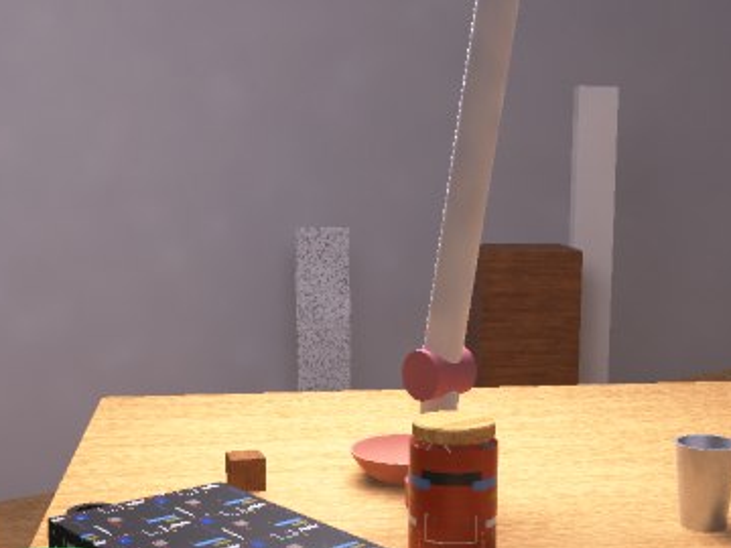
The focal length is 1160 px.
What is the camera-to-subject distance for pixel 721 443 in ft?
3.87

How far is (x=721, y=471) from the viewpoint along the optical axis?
113.4 centimetres

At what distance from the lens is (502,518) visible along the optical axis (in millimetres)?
1195

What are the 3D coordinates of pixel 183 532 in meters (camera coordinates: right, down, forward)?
(-0.153, 0.218, 0.973)

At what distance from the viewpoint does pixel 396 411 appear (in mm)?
1690

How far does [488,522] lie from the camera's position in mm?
1043

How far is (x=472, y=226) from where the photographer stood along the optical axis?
1158 mm

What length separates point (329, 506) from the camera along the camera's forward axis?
1238 mm

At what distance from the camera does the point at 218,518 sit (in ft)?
3.31

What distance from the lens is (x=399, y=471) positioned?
4.183 ft
